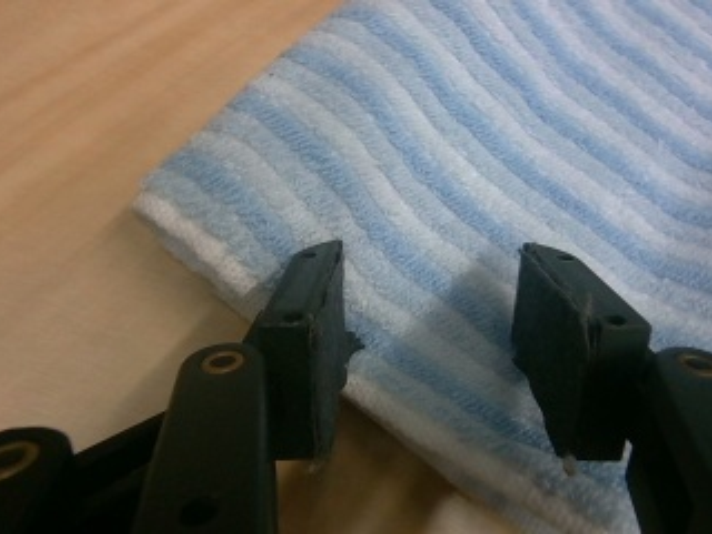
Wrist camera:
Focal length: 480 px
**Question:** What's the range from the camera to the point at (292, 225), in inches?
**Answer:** Approx. 4.3 inches.

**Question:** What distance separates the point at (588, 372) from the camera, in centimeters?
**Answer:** Approx. 7.1 centimeters.

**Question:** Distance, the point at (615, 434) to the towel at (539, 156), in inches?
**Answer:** Approx. 3.6 inches.

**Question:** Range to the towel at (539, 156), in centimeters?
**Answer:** Approx. 14.0 centimeters.

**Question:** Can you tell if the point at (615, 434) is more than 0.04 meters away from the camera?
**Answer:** Yes.

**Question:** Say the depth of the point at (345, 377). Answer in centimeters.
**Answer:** Approx. 9.9 centimeters.

